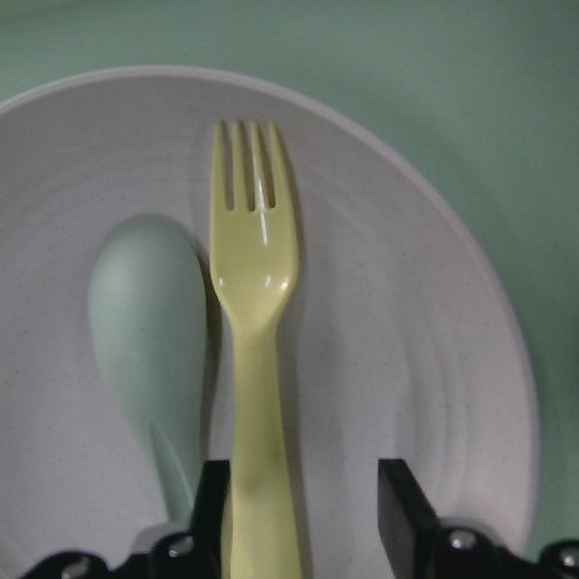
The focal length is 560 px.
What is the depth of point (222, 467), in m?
0.152
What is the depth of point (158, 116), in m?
0.151
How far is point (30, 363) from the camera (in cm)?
17.8
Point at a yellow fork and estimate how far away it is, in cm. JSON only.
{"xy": [253, 278], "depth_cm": 15.9}
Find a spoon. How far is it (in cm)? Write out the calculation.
Pixel: (150, 326)
Edge pixels: (100, 369), (203, 369)
Apparent size = 203 − 100 = 103 px
Physical size ≈ 2.9 cm
Distance = focal length × physical size ÷ apparent size = 560 × 2.9 ÷ 103 = 15.8 cm
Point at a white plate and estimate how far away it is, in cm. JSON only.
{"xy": [404, 362], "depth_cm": 16.0}
